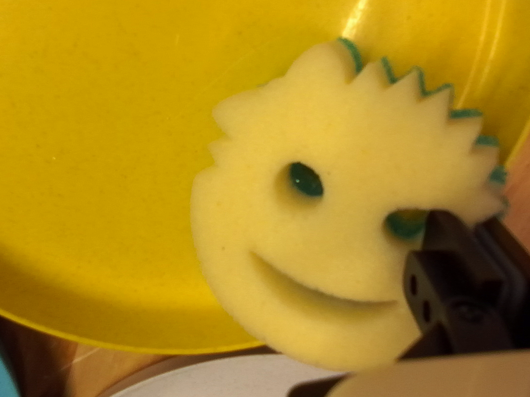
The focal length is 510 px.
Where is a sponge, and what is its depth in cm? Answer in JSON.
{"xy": [345, 172], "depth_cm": 15.0}
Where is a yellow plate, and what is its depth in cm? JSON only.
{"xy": [38, 172], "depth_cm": 19.2}
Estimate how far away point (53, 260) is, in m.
0.210
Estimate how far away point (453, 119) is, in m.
0.144
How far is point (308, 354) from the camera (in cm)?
17.2
